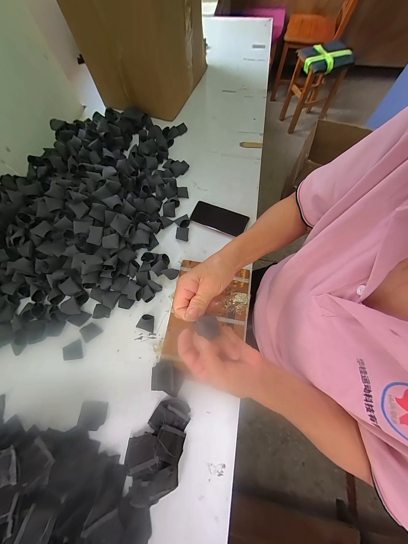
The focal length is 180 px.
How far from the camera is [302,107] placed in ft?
5.12

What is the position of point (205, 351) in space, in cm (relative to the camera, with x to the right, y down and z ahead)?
(0.2, 9.2, 21.3)

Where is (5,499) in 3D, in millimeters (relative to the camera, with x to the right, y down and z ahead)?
(-319, 366, 297)

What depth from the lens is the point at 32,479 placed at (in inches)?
12.24

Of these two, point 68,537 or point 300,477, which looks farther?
point 300,477

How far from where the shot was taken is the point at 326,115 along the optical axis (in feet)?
5.65

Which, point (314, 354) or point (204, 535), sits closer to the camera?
point (314, 354)

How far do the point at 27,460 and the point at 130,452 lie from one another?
0.17 meters

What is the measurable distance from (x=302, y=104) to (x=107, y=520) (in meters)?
2.40

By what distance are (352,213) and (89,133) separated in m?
0.69

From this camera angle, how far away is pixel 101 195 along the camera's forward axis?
1.569 feet

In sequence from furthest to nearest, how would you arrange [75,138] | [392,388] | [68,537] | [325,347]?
[75,138]
[68,537]
[325,347]
[392,388]

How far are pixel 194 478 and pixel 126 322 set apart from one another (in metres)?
0.34

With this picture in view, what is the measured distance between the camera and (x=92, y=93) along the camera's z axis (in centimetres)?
68.4

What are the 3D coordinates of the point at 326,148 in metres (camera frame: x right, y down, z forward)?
(0.762, -0.773, 1.151)

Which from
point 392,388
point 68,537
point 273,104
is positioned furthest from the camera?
point 273,104

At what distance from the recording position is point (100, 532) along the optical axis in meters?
0.31

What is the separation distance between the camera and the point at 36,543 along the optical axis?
281mm

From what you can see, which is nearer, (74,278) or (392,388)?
(392,388)

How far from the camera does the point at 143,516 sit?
1.086 ft

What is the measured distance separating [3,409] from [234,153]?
35.99 inches

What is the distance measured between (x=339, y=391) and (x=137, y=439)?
1.222ft

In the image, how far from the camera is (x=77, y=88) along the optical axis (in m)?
0.69
